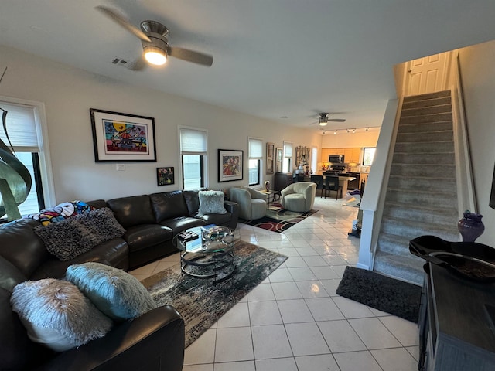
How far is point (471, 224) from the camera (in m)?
1.527
